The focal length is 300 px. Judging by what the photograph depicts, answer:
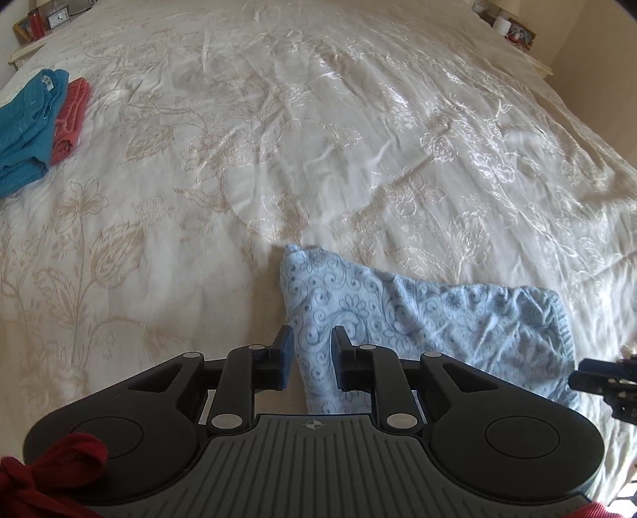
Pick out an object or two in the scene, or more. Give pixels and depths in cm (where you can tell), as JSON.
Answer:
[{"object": "cream bedspread", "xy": [278, 139], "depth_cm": 28.7}, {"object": "coral garment", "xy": [69, 119]}, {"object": "clock", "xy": [59, 15]}, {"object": "light blue patterned pants", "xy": [430, 318], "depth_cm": 21.5}]

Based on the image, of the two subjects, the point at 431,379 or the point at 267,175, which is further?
the point at 267,175

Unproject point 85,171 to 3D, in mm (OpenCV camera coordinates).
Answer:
(-243, -102, 236)

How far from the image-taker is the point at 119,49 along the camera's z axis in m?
0.359

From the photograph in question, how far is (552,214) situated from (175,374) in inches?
18.51

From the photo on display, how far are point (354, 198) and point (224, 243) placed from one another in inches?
4.91

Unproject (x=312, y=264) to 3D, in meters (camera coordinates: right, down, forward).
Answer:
(-0.001, -0.002, 0.217)

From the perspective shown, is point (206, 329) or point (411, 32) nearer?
point (206, 329)

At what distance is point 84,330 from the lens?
17.8 centimetres

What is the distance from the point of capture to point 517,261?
10.70 inches

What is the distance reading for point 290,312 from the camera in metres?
0.202

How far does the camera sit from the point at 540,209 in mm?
320

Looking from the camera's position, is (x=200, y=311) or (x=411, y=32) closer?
(x=200, y=311)

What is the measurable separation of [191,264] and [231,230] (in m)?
0.044

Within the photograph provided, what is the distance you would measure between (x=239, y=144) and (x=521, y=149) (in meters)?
0.441

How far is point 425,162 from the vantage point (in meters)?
0.309

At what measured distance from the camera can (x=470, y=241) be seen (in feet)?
0.892

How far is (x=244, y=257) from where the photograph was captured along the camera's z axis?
22.8 centimetres
